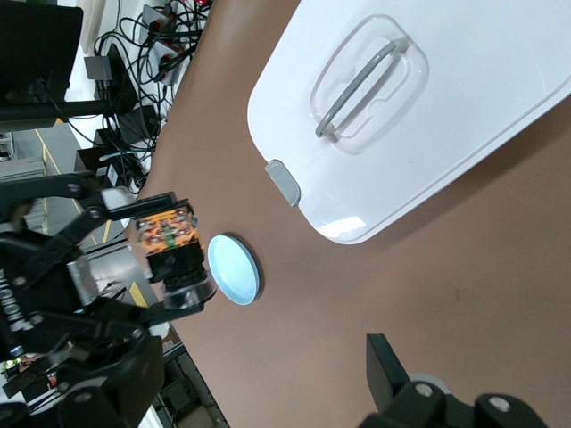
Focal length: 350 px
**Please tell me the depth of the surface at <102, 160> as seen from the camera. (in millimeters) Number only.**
1113

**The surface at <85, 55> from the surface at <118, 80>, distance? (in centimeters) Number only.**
21.2

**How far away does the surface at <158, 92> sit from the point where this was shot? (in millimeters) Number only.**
882

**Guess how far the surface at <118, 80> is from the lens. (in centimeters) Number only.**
99.6

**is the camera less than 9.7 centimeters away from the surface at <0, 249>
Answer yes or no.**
no

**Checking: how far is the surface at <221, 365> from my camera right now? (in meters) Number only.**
1.087

